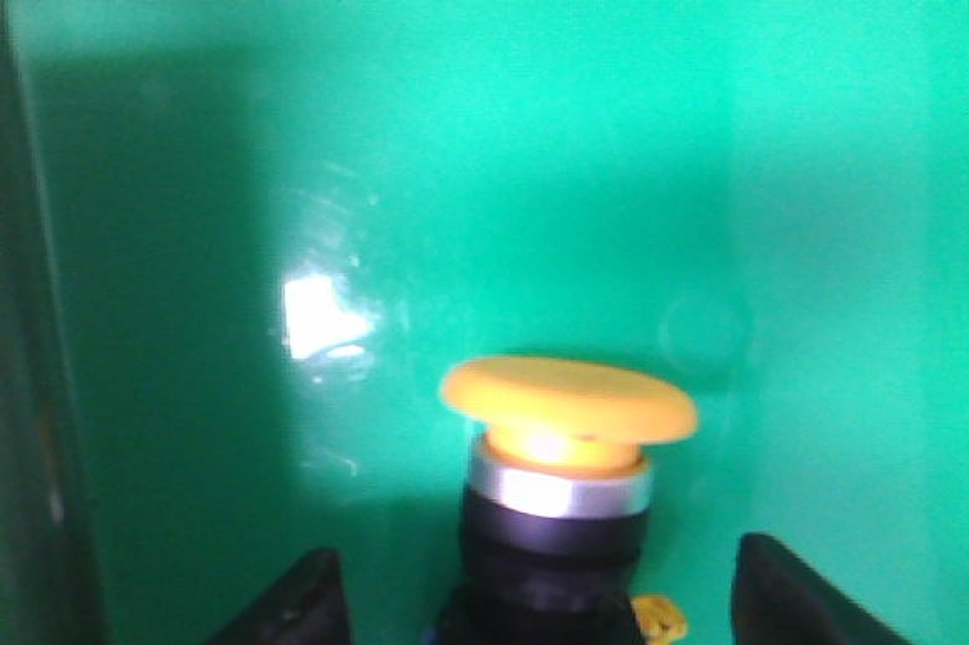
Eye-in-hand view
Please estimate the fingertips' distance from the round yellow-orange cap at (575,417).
3 cm
